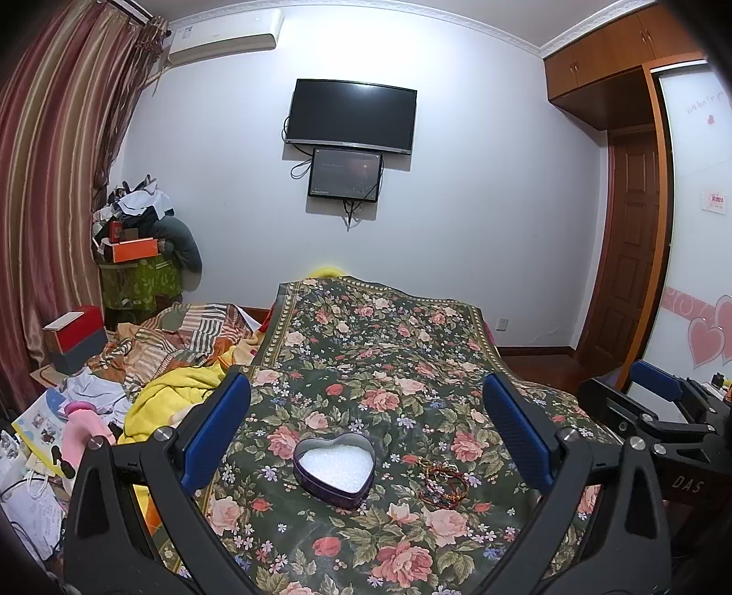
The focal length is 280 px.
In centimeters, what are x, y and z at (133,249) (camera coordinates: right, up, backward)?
(-124.1, 24.4, -109.7)

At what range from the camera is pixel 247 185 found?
1519 mm

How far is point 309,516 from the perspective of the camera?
0.740 ft

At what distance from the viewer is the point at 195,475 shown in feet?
0.200

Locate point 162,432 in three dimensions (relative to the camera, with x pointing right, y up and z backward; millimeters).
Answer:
(-66, -44, -64)

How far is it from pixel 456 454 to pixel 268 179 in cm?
166.7

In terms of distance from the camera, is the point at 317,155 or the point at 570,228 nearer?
the point at 317,155

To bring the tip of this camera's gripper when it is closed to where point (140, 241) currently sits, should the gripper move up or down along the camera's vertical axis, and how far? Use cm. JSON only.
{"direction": "up", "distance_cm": 32.0}

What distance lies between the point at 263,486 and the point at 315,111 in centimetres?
170.9

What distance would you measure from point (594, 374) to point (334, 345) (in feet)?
7.122

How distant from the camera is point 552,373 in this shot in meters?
1.779

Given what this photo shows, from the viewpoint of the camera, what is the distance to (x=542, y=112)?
145.6 cm

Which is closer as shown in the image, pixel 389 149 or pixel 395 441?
pixel 395 441

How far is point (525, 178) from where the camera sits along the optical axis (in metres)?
1.607

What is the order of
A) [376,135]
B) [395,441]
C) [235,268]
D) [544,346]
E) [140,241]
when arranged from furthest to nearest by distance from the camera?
[544,346], [235,268], [376,135], [140,241], [395,441]

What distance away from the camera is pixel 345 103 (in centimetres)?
136.2

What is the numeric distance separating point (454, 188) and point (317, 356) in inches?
55.16

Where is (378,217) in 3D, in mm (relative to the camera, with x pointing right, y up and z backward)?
(65, 467, -1643)

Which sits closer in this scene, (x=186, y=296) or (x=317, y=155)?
(x=317, y=155)

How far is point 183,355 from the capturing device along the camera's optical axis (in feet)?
2.541

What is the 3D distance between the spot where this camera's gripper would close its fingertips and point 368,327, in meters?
0.718

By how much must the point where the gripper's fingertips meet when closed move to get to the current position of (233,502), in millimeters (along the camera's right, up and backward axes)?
(-158, -211, -106)

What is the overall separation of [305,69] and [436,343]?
5.750 feet

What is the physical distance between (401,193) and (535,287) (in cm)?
122.3

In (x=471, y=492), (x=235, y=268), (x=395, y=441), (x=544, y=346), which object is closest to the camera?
(x=471, y=492)

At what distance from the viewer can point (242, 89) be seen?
4.334ft

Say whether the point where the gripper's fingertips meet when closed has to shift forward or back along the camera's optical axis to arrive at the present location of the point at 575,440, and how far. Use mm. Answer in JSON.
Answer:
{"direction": "back", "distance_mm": 70}
